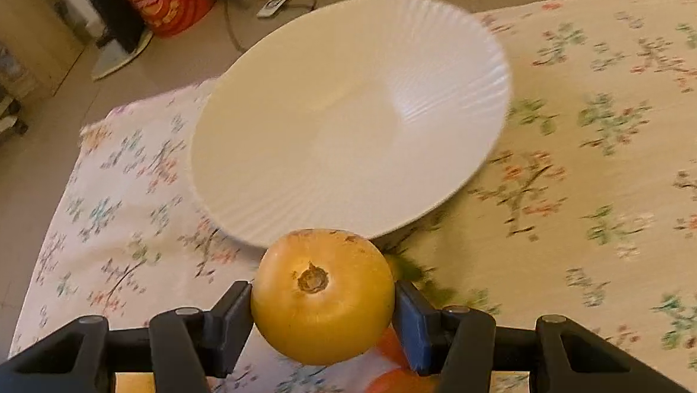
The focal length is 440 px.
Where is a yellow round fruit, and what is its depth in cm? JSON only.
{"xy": [323, 288], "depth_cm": 12.2}
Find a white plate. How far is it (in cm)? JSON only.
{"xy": [363, 111], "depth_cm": 30.3}
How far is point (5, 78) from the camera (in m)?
1.440
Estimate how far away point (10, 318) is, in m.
0.873
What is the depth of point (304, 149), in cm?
30.2
